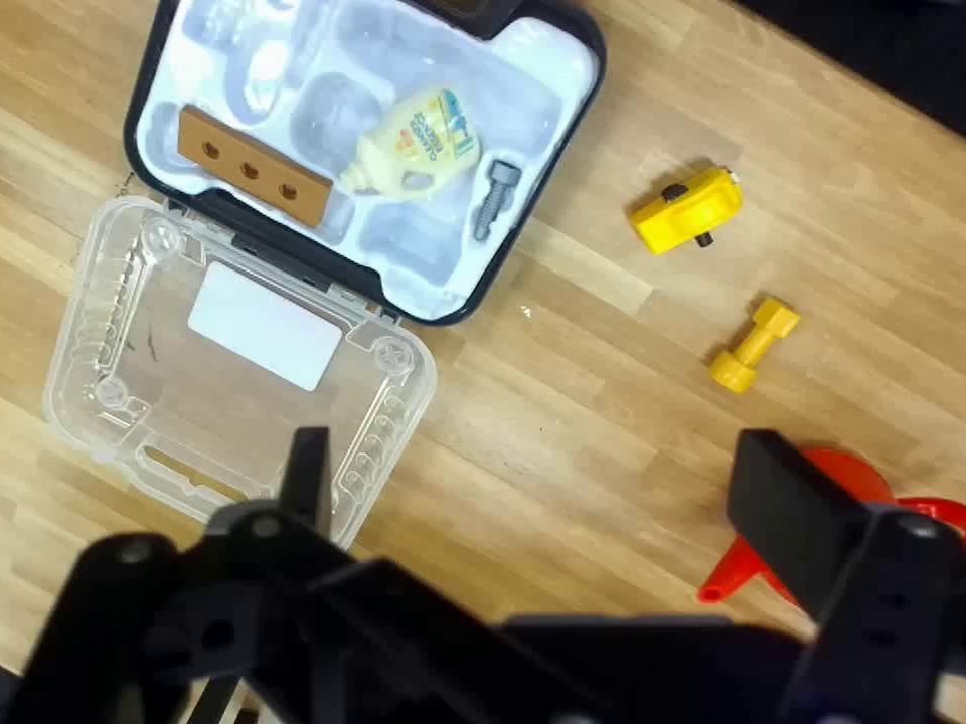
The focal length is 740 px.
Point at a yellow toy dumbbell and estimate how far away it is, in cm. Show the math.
Location: (733, 370)
Endpoints: (722, 385), (784, 304)
Apparent size = sqrt((784 - 722)^2 + (385 - 304)^2) = 102 px
True size: about 7.0 cm
Distance = focal length * true size / apparent size = 740 * 7.0 / 102 = 50.8 cm
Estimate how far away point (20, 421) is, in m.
0.723
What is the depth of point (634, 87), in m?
0.502
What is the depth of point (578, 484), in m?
0.614
